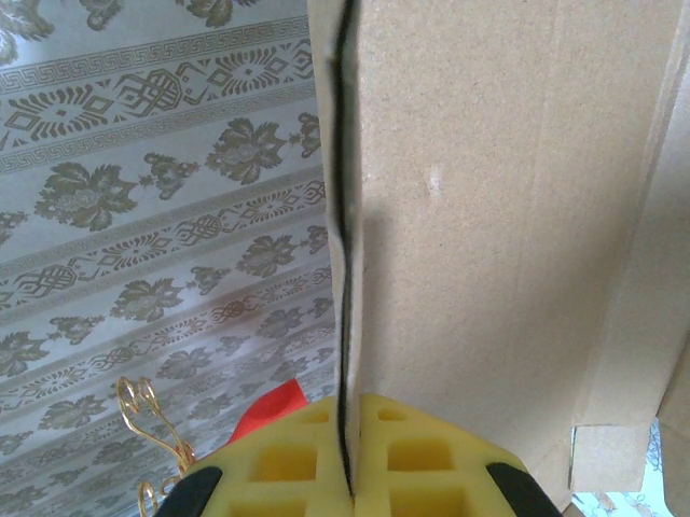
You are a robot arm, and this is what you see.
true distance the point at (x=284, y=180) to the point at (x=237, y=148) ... 2.5 in
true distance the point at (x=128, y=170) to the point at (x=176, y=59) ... 3.8 in
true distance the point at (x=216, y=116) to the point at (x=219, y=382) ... 16.4 in
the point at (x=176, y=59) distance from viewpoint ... 11.7 in
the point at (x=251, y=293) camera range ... 20.4 in
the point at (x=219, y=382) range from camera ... 24.4 in
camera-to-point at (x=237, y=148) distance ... 14.6 in
